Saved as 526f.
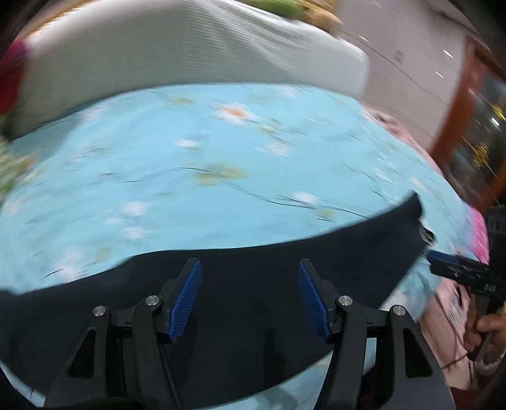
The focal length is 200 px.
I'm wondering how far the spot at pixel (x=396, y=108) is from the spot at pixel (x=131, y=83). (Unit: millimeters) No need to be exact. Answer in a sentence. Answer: It's about 2005 millimeters.
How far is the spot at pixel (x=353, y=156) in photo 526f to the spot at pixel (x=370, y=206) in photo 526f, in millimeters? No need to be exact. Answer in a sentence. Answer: That's roughly 193 millimeters.
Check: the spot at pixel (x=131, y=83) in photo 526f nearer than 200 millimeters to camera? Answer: No
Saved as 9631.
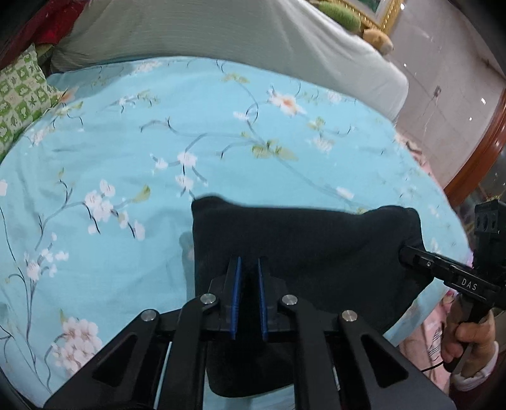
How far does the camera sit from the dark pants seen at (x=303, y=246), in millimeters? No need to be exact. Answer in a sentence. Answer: That's 144 millimeters.
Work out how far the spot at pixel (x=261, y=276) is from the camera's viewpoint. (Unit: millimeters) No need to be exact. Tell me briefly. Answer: Depth: 92 millimeters.
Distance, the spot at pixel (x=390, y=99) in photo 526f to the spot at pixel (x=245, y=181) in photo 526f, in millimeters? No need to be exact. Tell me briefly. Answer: 1787 millimeters or so.
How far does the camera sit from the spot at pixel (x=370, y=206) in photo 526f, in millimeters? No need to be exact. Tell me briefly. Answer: 359 millimeters from the camera.
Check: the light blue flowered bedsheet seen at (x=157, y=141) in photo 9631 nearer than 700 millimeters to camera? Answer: Yes
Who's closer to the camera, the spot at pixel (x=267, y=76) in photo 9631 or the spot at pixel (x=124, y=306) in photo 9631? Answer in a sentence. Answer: The nearer one is the spot at pixel (x=124, y=306) in photo 9631.
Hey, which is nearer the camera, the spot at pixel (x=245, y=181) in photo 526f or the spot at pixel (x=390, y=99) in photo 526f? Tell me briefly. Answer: Should be the spot at pixel (x=245, y=181) in photo 526f.
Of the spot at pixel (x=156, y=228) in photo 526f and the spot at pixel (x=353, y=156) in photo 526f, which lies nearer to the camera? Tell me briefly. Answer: The spot at pixel (x=156, y=228) in photo 526f, I think.
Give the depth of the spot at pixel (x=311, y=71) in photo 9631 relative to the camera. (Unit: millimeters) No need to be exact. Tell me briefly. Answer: Approximately 551 millimeters.
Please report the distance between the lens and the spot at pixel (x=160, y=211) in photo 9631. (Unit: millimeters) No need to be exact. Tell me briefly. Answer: Somewhere near 212 millimeters.
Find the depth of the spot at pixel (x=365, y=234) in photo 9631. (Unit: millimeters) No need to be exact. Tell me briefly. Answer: Roughly 154 millimeters from the viewpoint.
